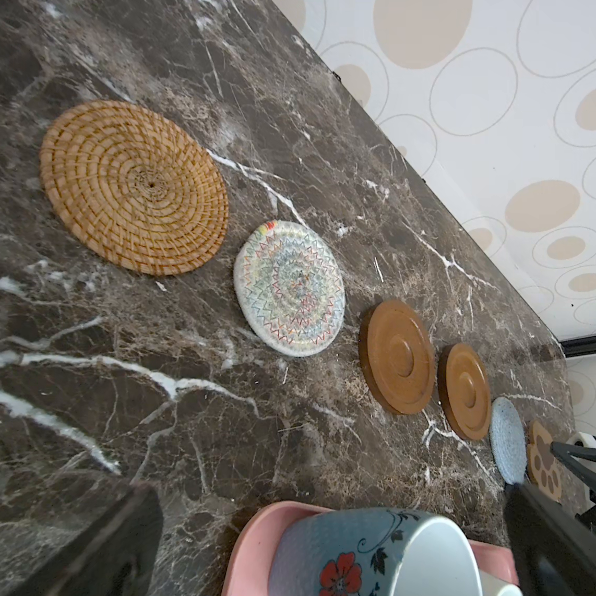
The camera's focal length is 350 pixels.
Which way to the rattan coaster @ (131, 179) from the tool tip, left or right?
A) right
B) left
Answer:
B) left
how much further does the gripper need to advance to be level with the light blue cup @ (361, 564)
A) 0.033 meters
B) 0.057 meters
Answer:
A) 0.033 meters
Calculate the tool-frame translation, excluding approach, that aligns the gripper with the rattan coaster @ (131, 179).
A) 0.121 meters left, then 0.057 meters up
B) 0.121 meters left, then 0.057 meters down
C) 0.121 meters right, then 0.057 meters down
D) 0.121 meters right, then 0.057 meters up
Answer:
A) 0.121 meters left, then 0.057 meters up
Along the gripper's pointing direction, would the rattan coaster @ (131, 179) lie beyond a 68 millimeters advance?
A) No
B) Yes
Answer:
B) Yes
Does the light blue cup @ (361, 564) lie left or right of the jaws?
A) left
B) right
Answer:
B) right
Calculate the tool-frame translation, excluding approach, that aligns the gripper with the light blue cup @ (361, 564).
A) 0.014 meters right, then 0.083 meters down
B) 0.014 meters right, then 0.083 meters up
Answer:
A) 0.014 meters right, then 0.083 meters down
